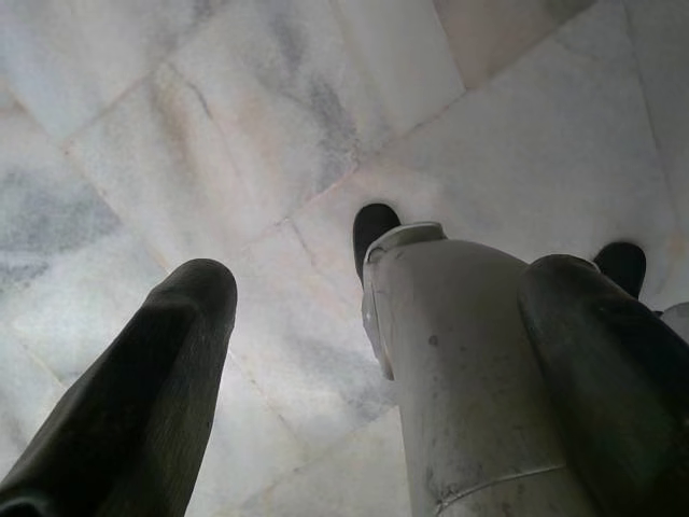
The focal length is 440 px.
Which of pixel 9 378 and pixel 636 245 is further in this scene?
pixel 9 378

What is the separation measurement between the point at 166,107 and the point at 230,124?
0.091 meters

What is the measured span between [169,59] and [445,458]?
2.029 feet

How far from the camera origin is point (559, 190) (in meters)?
0.570

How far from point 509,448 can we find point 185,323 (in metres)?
0.072

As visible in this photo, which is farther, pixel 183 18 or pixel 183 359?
pixel 183 18

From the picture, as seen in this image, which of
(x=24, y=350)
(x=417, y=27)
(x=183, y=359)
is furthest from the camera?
(x=24, y=350)

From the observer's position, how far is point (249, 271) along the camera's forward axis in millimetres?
602

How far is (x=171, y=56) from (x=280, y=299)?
35.8cm

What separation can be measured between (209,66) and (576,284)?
59.3 centimetres

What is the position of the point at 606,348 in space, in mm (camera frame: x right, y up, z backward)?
(42, -15, -69)

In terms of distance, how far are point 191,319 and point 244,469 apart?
656mm

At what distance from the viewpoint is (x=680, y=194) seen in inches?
22.21

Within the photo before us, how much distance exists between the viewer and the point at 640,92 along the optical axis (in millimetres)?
552

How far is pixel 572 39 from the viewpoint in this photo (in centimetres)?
54.9

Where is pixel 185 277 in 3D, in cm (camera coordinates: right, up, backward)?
(-3.3, -0.4, -8.8)

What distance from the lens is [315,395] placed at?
62.2 cm

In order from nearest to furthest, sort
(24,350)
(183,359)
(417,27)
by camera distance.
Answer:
1. (183,359)
2. (417,27)
3. (24,350)

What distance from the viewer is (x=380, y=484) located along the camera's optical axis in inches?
24.99

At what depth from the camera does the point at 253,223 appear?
592 millimetres

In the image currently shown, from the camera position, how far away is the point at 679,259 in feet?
1.885

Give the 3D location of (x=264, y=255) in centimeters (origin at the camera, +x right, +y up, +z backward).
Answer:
(-11.3, 0.0, -59.7)
